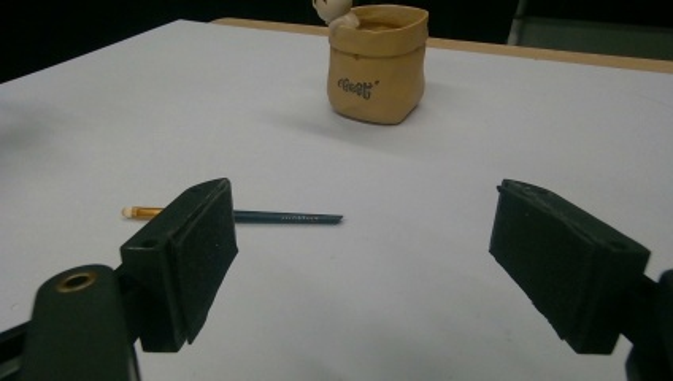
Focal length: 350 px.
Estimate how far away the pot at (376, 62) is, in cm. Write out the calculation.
True size ≈ 7.3 cm
Opposite edges: (331, 62), (423, 65)
Size in the image = √((423 - 331)² + (65 - 62)²) = 92 px
Depth = focal length · true size / size in the image = 350 · 7.3 / 92 = 27.8 cm
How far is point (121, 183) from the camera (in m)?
0.266
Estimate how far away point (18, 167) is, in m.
0.296
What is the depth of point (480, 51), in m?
0.454
